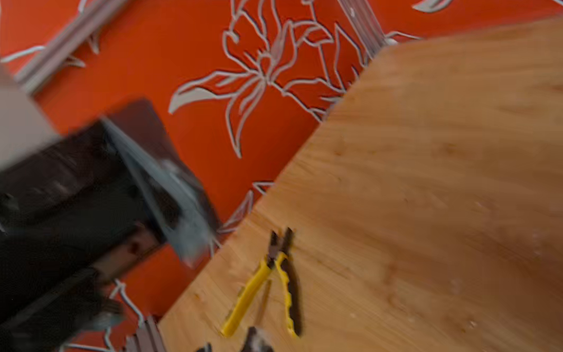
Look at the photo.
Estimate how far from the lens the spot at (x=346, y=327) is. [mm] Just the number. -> 420
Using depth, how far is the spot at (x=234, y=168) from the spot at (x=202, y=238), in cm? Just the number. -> 58.2
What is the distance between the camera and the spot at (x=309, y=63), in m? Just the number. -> 0.776
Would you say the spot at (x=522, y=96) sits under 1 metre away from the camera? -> yes
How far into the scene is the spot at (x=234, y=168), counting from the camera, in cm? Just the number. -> 71.7
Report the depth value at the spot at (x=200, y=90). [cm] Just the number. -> 65.3
